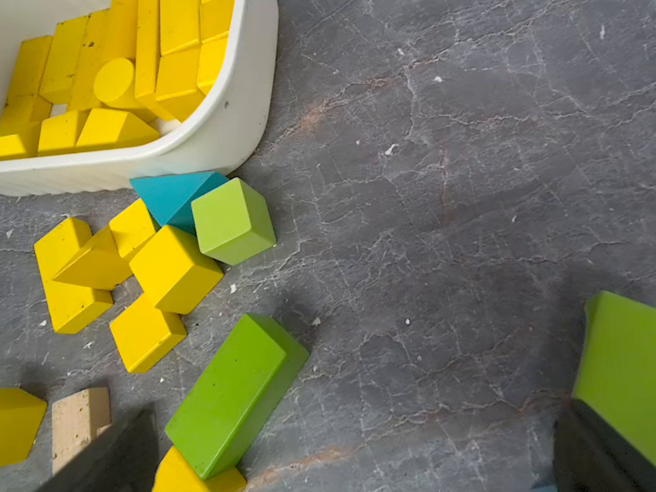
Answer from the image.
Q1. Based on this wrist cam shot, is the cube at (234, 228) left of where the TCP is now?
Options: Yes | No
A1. Yes

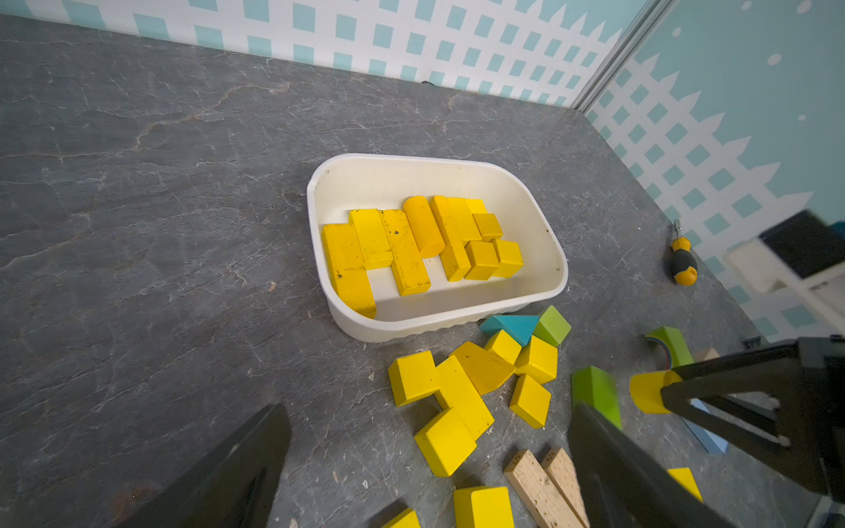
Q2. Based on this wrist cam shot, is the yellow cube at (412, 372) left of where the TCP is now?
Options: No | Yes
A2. Yes

